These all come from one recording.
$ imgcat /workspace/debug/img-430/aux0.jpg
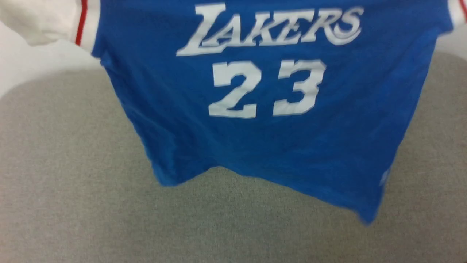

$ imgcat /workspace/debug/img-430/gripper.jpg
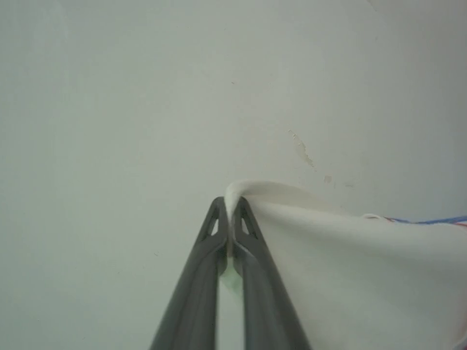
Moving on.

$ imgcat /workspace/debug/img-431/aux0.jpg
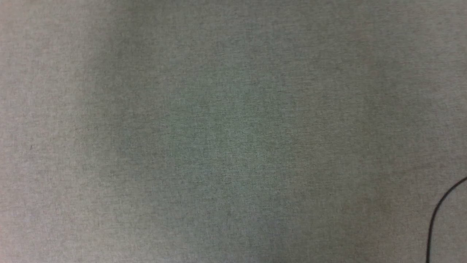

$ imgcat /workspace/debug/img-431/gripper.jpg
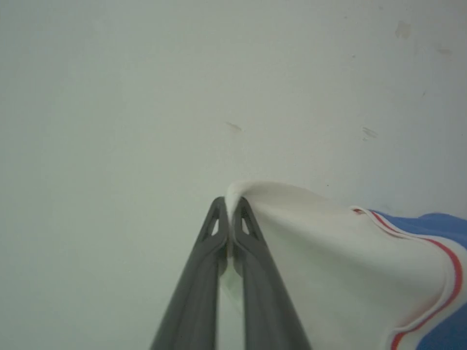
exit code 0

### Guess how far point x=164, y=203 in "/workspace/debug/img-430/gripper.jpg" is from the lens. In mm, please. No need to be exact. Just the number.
427

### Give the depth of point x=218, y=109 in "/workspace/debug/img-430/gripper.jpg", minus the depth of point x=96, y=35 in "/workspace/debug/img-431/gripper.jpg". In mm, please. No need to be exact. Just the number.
185

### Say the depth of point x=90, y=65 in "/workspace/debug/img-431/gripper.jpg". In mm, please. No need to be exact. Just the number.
267

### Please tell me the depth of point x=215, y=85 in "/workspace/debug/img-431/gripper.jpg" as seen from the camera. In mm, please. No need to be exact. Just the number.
280

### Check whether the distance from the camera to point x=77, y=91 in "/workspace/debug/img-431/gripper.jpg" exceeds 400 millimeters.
no

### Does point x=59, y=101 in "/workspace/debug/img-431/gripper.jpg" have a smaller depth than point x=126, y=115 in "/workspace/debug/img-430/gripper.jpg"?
yes

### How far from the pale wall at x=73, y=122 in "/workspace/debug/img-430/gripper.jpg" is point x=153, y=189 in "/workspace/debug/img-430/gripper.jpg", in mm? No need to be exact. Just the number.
176

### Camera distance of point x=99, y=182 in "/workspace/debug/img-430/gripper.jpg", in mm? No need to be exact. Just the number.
409

